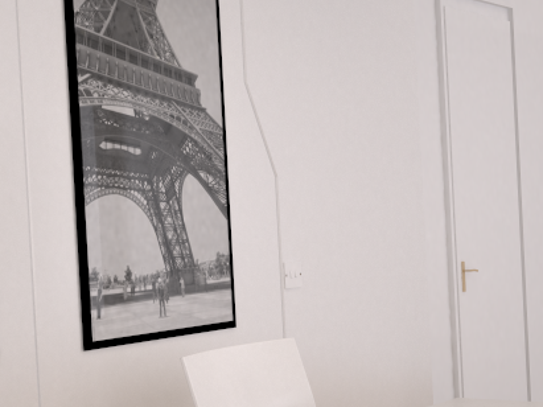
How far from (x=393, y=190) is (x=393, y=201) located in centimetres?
5

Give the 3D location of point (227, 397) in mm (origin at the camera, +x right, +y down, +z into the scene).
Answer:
(-114, 504, 3028)

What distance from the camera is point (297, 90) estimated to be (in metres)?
4.84

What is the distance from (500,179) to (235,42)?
252cm

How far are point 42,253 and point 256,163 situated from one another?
1163mm

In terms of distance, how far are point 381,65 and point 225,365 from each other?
258 centimetres

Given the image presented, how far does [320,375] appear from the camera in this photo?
4853mm

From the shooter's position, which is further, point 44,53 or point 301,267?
point 301,267

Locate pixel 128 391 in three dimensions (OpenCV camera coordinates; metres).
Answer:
(-0.49, 0.64, 3.96)

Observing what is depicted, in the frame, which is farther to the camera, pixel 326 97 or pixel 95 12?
pixel 326 97

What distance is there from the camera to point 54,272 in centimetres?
373

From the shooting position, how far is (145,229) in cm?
405

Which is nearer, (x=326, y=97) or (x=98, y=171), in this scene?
(x=98, y=171)

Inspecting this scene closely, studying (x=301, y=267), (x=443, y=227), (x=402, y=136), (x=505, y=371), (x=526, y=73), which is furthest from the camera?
(x=526, y=73)

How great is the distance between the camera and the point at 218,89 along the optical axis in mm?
4401

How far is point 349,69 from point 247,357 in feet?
7.41

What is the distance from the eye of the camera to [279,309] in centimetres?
466

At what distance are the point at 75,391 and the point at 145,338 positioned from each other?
14.1 inches

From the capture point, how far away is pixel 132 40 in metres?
4.05

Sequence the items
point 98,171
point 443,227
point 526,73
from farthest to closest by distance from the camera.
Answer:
point 526,73
point 443,227
point 98,171

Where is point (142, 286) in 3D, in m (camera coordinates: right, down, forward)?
(-0.45, 0.28, 4.01)

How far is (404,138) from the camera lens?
5.49 metres

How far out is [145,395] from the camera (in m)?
4.02
